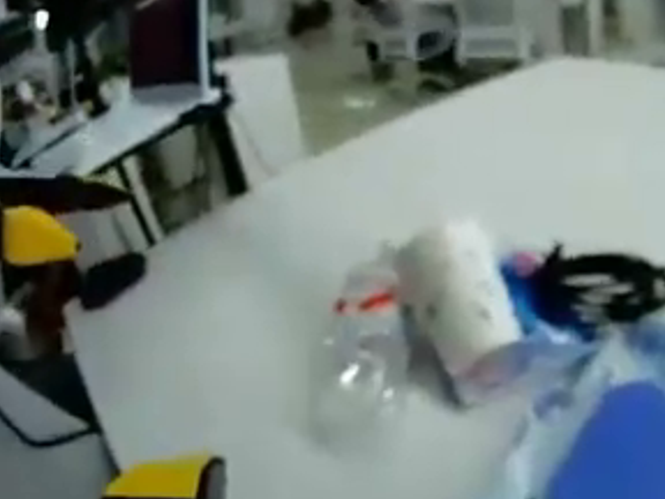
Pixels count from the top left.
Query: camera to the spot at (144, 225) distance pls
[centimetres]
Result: 170.1
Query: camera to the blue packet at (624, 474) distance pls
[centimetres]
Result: 20.1
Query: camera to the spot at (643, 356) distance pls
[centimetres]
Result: 26.5
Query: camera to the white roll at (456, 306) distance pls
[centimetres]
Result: 28.2
